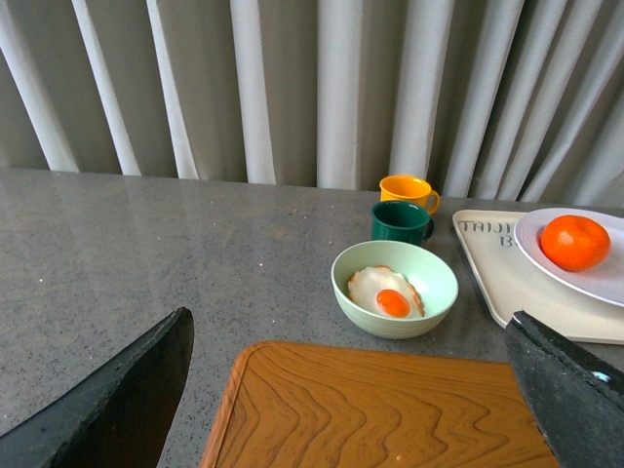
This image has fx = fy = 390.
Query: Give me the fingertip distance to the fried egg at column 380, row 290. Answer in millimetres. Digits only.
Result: 330
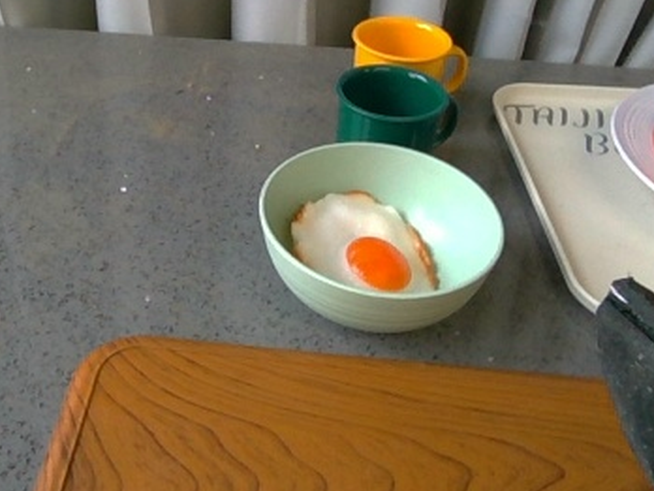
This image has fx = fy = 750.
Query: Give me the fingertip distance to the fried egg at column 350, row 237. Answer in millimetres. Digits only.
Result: 329
